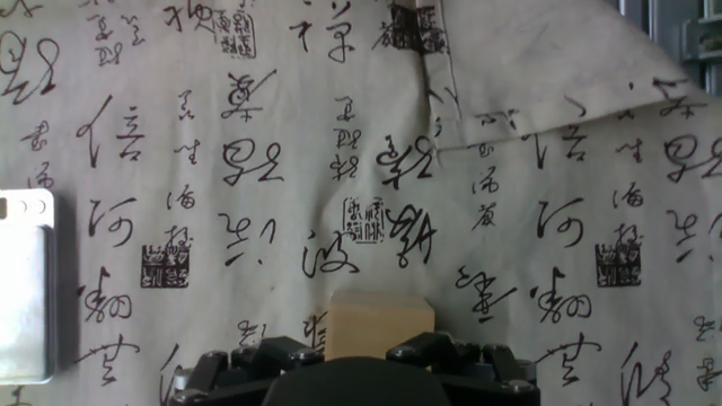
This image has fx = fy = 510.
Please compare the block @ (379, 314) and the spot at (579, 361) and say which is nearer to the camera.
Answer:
block @ (379, 314)
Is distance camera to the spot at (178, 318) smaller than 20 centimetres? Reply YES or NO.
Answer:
NO
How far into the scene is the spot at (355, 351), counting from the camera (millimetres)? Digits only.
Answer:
281
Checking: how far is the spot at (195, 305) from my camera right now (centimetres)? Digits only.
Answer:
33.8
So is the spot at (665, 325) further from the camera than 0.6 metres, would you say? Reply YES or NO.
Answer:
NO
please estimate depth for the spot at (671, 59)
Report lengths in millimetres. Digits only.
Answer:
319
